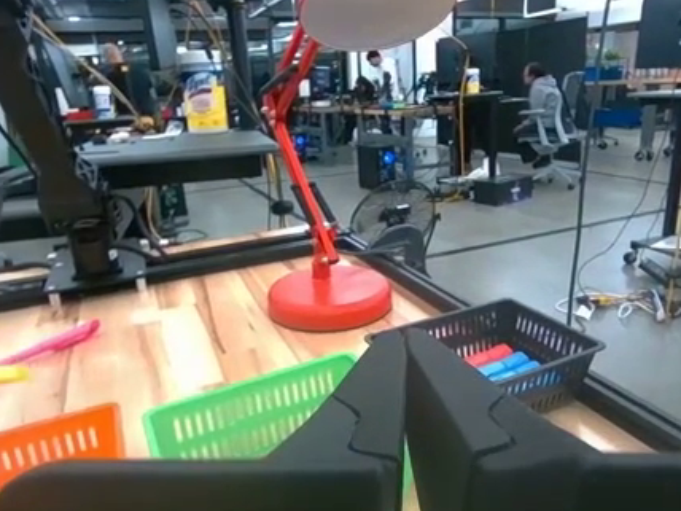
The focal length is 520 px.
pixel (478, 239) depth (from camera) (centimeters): 349
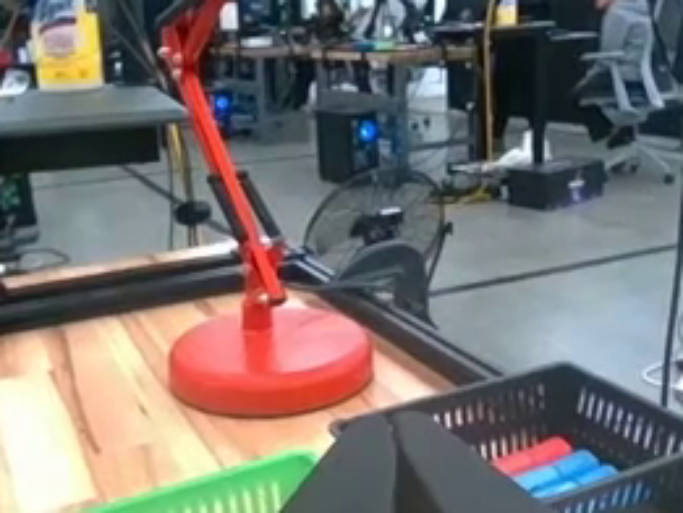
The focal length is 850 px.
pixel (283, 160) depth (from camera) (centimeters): 522
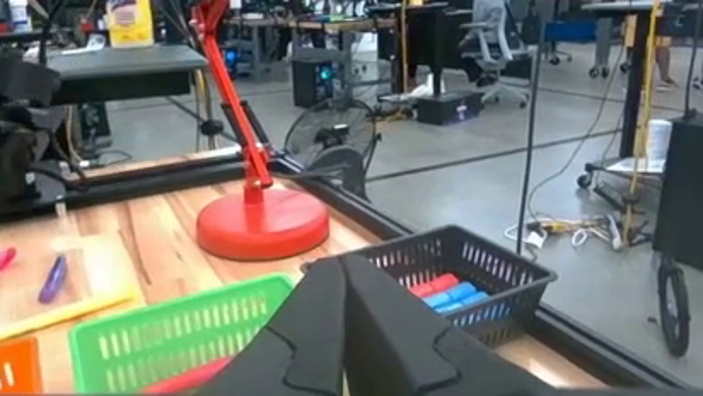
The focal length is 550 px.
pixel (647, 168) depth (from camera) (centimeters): 263
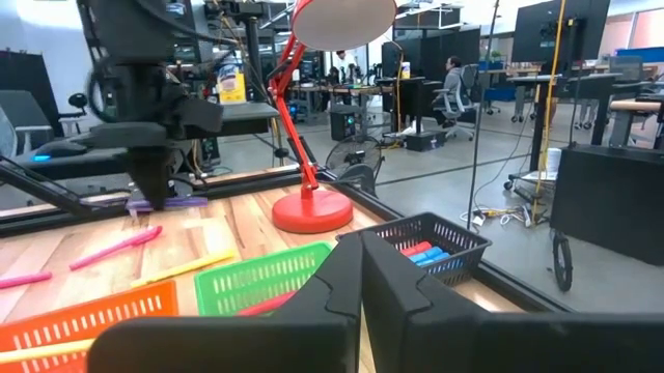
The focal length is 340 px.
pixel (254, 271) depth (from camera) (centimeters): 38
